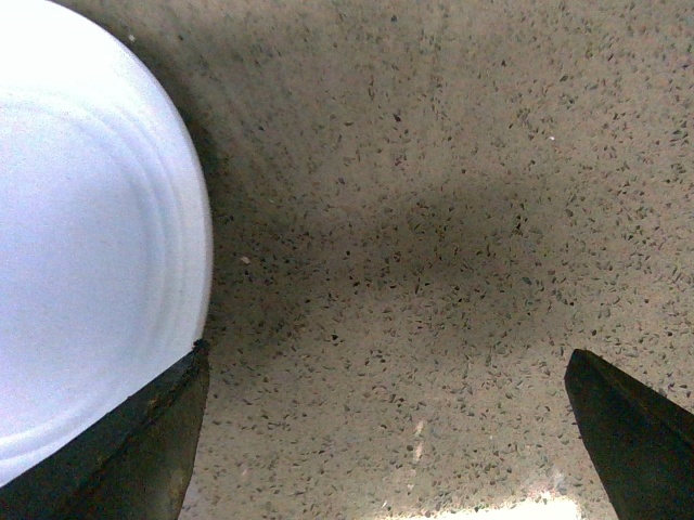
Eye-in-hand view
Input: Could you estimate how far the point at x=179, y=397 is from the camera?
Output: 8.3 centimeters, roughly.
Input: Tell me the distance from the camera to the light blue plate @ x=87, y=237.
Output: Approximately 17.5 centimeters.
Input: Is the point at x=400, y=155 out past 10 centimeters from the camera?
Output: Yes
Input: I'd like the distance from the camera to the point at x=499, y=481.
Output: Estimated at 16.6 centimeters.
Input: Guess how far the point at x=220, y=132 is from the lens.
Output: I'd estimate 18.6 centimeters.
